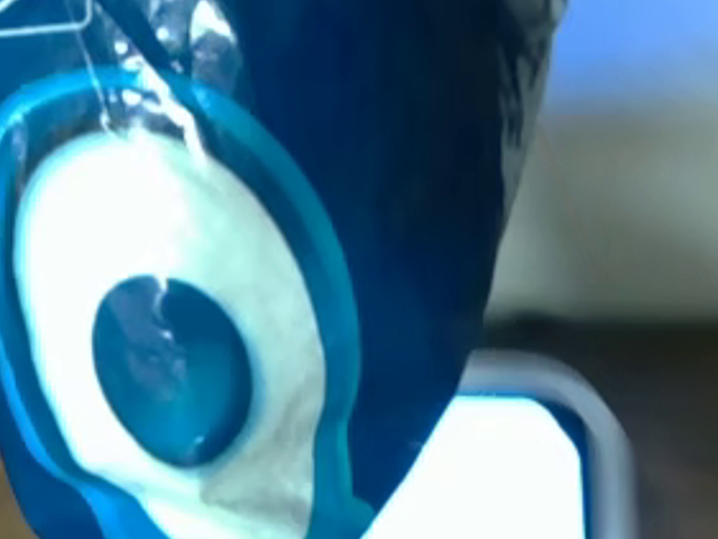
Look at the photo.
[request] does pixel (100, 392) sit further than 11 cm away from the lens
Yes or no?
[reply] no
[request] What is the distance between the camera and pixel (384, 305)?
[reply] 6.4 cm
[request] Quick check: how far is pixel (407, 282) from pixel (588, 154)?
[reply] 20.7 cm
[request] At what distance from the camera does pixel (236, 210) appear?
[reply] 5.7 cm
[request] Guess how far pixel (433, 123) is from the lens.
[reply] 6.4 cm
[request] Pixel (588, 154) — depth?
[reply] 25.9 cm
[request] Which is farther out, pixel (716, 466) or pixel (407, 282)?
[reply] pixel (716, 466)
